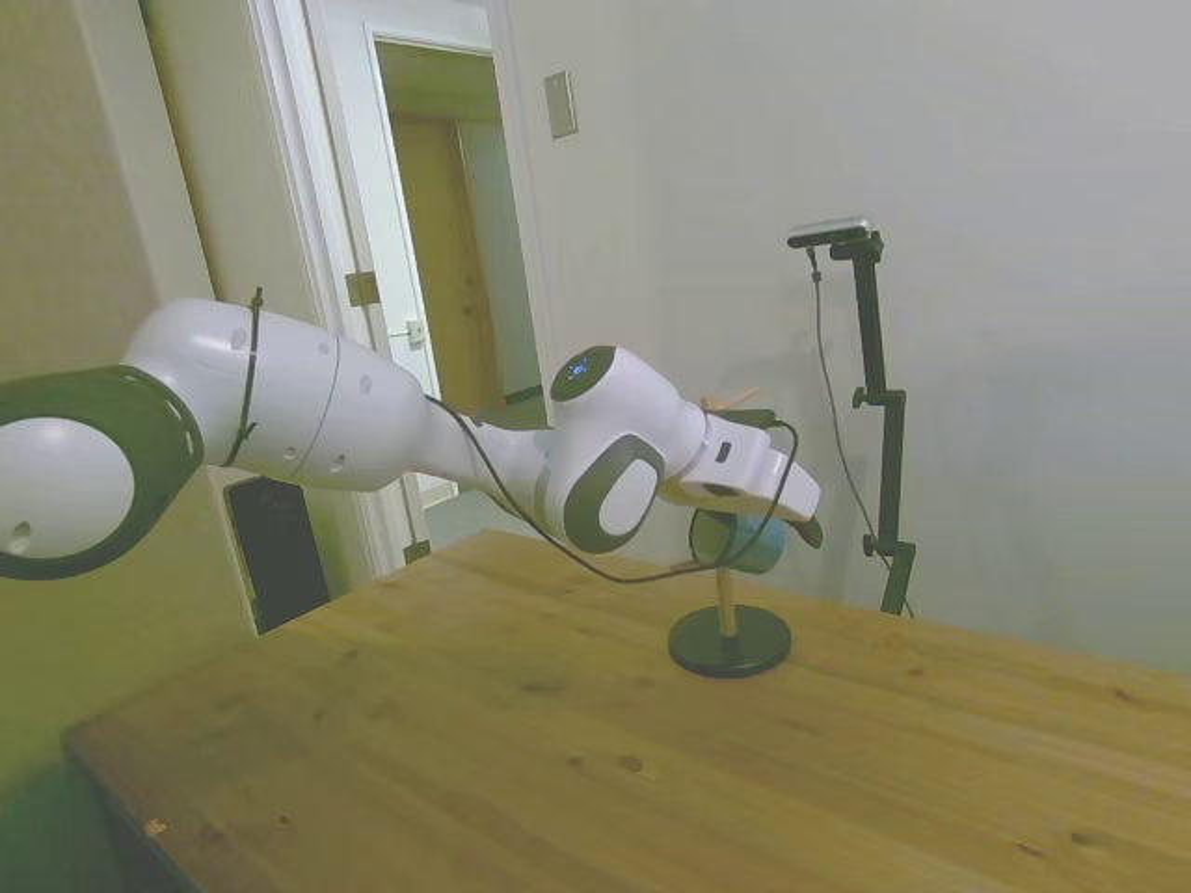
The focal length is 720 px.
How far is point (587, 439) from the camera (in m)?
0.614
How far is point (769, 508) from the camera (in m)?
0.706
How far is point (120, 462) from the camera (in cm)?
35.7
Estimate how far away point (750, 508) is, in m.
0.732
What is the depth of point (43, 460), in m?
0.335
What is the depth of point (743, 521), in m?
0.838
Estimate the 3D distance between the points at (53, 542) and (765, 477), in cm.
52.4
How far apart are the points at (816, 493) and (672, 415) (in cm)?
16.3
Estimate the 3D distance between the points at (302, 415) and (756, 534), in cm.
56.1
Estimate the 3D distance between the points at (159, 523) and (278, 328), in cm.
13.9
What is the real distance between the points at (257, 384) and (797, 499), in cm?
46.5
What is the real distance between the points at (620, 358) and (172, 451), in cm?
35.3
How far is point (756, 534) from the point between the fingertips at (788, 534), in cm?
4.1
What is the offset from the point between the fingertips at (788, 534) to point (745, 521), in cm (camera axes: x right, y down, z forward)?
-4.6, -1.3, 1.4
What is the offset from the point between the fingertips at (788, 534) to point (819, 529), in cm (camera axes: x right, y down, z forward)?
2.1, -1.2, -4.9
